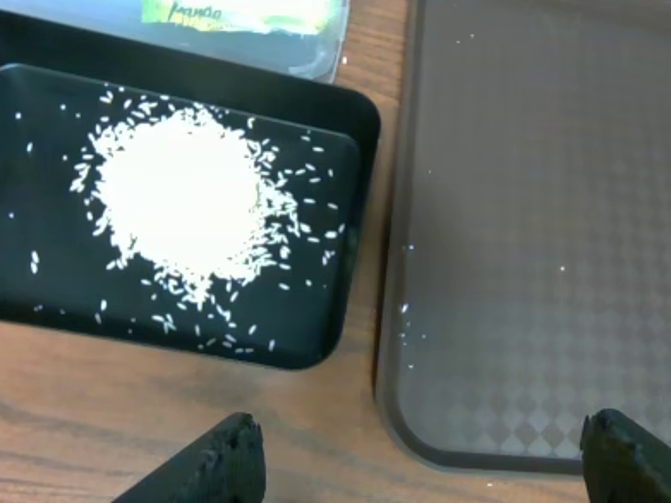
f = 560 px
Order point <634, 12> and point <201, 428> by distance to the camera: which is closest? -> Point <201, 428>.
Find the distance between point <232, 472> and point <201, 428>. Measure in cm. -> About 25.8 cm.
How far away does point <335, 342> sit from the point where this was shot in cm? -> About 32.8 cm.
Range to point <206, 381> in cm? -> About 33.9 cm.
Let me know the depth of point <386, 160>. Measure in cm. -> About 39.6 cm.
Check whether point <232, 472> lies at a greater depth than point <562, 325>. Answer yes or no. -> No.
